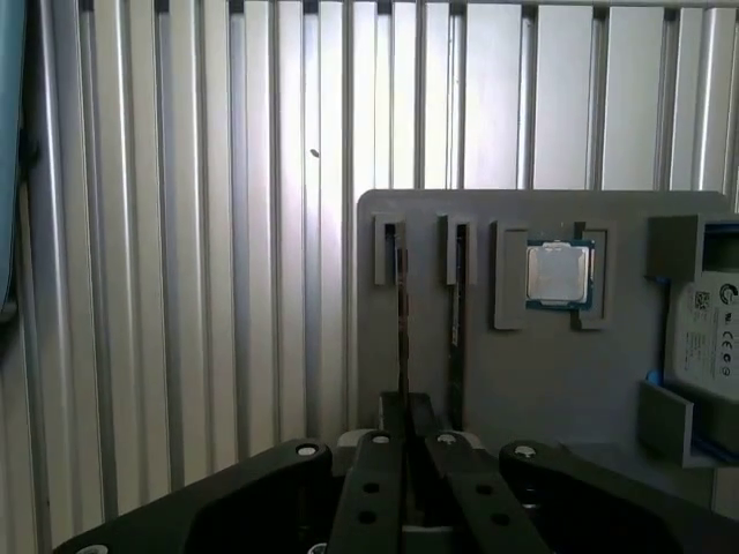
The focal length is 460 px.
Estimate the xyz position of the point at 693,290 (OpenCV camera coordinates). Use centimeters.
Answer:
(16.4, 0.4, 23.0)

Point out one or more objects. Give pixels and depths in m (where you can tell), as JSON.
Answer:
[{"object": "silver hard drive", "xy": [708, 335], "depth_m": 0.220}, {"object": "grey tray", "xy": [542, 380], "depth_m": 0.256}, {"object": "ribbed metal worktop", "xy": [172, 231], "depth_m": 0.251}, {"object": "ram", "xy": [400, 335]}, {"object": "square processor chip", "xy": [560, 272], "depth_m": 0.242}]

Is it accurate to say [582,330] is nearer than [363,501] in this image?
No

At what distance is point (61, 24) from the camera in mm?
239

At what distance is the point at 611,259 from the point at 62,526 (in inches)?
13.67

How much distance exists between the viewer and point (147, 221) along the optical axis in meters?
0.250

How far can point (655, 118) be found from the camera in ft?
0.823

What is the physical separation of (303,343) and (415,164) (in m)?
0.118

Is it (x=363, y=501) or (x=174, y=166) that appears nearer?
(x=363, y=501)

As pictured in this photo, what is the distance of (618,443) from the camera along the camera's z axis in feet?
0.853

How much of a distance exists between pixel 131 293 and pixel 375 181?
0.150 m

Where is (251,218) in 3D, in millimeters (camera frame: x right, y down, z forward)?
(-66, -35, 251)

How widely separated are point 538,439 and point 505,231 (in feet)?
0.396

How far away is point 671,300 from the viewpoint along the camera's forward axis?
245mm

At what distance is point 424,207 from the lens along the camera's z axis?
0.805ft

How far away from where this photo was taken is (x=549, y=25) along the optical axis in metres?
0.245

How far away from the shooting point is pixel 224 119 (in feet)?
0.807

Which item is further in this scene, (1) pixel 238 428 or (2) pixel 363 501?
(1) pixel 238 428
